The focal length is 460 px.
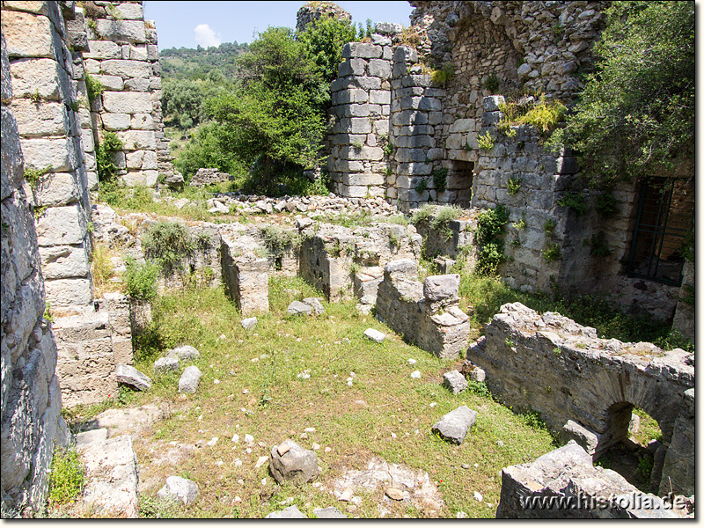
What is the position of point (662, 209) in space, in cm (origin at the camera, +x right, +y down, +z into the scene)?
(620, -108, 926)

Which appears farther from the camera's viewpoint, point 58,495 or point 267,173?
point 267,173

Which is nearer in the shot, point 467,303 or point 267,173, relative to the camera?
point 467,303

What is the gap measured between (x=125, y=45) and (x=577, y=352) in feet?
33.4

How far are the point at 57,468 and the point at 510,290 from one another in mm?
8824

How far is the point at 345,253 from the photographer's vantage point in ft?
30.7

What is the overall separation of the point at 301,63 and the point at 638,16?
819cm

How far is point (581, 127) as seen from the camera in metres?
8.43

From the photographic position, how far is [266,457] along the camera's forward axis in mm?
5098

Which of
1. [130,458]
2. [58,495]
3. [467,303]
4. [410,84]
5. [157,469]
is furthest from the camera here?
[410,84]

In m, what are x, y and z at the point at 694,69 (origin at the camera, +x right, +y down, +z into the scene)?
(4.96, -2.82, 6.70)

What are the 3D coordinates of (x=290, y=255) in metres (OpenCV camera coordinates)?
(-1.36, -0.19, 10.32)

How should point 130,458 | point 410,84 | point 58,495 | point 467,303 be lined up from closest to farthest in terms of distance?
point 58,495, point 130,458, point 467,303, point 410,84

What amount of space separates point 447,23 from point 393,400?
10.7m

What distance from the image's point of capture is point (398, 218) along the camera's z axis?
1162 centimetres

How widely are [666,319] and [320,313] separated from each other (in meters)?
6.55

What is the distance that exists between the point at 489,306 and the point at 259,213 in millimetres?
6003

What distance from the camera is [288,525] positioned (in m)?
3.12

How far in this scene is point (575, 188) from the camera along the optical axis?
9453 millimetres

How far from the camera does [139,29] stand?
9.73 meters

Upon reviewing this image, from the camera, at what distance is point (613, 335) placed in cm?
821

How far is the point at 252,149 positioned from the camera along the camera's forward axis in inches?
503

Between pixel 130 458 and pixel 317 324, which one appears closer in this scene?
pixel 130 458
